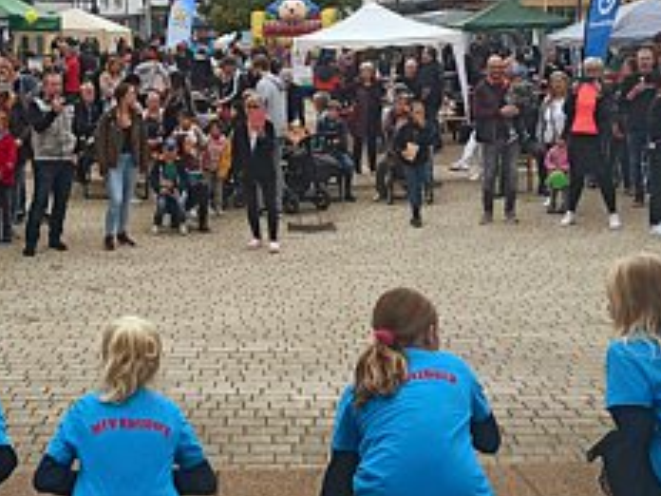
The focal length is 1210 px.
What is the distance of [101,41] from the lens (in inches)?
1383

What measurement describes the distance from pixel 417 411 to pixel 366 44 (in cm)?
1602

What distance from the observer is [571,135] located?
13196 millimetres

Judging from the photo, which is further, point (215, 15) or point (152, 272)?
point (215, 15)

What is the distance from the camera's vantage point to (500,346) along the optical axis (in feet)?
27.3

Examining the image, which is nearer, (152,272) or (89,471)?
(89,471)

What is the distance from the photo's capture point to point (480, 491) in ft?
13.5

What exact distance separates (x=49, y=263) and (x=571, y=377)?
5695mm

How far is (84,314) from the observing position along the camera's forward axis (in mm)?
9169

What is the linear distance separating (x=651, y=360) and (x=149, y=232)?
9574 millimetres

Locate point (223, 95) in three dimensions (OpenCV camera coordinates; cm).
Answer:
(-158, -225, 1773)

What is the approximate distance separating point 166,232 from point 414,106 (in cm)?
309

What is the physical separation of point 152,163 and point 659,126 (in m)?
5.57

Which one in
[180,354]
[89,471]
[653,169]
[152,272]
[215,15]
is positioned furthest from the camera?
[215,15]

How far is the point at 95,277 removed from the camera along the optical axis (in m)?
10.7

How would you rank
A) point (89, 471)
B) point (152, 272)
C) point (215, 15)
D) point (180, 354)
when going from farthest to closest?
1. point (215, 15)
2. point (152, 272)
3. point (180, 354)
4. point (89, 471)

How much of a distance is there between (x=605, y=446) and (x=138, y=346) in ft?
5.65

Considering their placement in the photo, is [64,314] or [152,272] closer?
[64,314]

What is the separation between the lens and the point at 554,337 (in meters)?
8.58

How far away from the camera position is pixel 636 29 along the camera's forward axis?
66.5 feet

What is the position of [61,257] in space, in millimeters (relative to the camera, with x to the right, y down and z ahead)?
(-2639, 99, 11675)

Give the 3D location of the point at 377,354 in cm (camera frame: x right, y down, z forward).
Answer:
(16, 37, 418)

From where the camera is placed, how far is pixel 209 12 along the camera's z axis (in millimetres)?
52957
